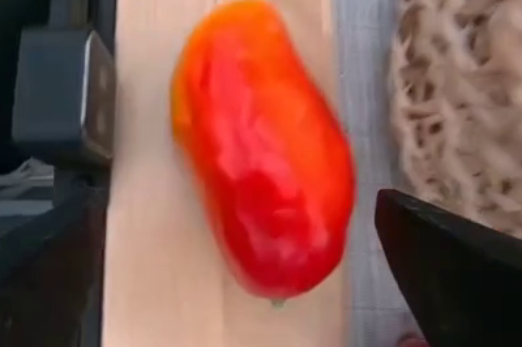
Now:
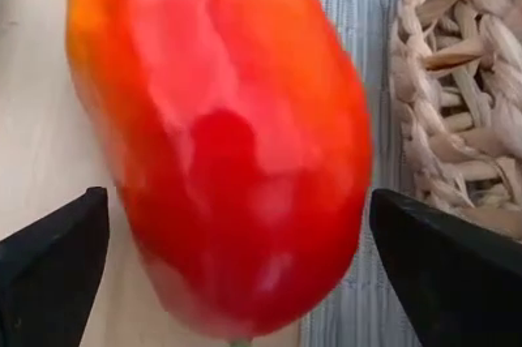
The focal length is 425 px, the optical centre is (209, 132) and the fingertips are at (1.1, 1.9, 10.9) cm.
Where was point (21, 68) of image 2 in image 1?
[143, 137]
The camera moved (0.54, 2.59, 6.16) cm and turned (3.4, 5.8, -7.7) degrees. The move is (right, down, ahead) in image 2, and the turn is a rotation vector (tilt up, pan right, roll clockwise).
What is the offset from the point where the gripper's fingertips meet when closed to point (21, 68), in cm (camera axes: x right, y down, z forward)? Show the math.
Match in image 1: (143, 137)
Lens distortion: small
Corrected for the turn = (143, 137) rotated by (-3.4, -5.8, 7.7) degrees = (96, 151)
Shift in y = 151 − 68 = 83 px
Pixels from centre = 151 − 132 = 19 px
Depth = (focal length × move down − pixels from centre × move ahead) ÷ shift = (425 × 2.59 − 19 × 6.16) ÷ 83 = (1100.75 − 117.04) ÷ 83 = 983.71 ÷ 83 = 11.9 cm
Right of the camera = (x − centre x) × depth ÷ focal length = (21 − 209) × 11.9 ÷ 425 = -5.3 cm
Down from the camera = (y − centre y) × depth ÷ focal length = (68 − 132) × 11.9 ÷ 425 = -1.8 cm
From the fingertips = (right, down, depth) − fingertips = (-5.3, -1.8, 11.9) − (1.1, 1.9, 10.9) = (-6.4, -3.7, 1.0) cm
Would the fingertips close on that exact spot? no
